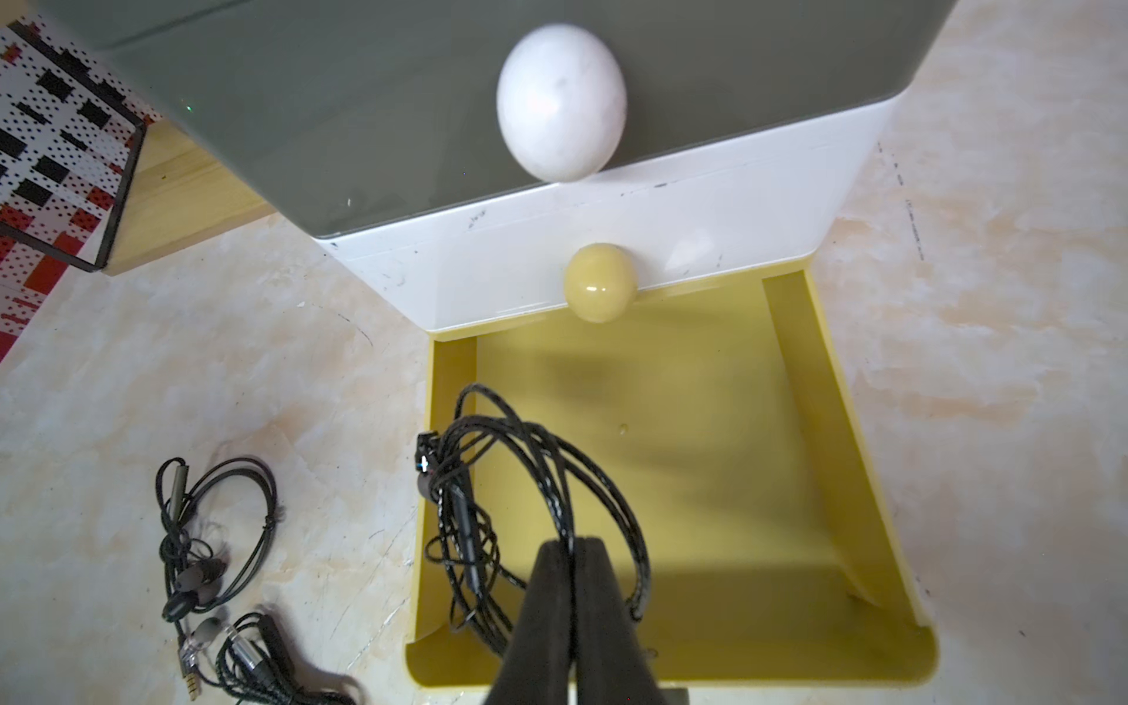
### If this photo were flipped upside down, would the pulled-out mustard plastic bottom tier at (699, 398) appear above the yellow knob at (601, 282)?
yes

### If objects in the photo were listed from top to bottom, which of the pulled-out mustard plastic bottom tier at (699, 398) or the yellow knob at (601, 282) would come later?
the pulled-out mustard plastic bottom tier

